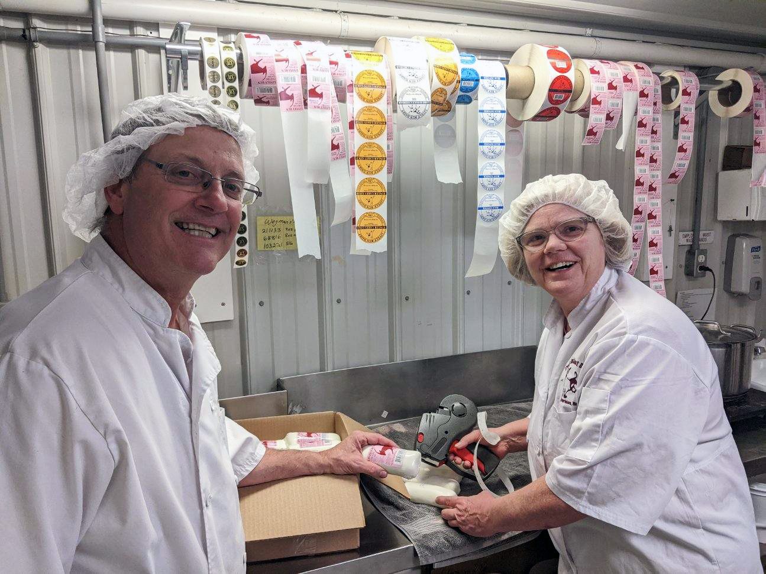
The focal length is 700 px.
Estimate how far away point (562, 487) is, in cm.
118.6
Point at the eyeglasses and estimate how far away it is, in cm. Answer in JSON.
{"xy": [205, 181], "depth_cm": 103.4}
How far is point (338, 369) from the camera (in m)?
1.78
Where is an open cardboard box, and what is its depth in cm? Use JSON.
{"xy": [304, 498], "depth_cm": 125.2}
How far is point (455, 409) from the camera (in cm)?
150.1
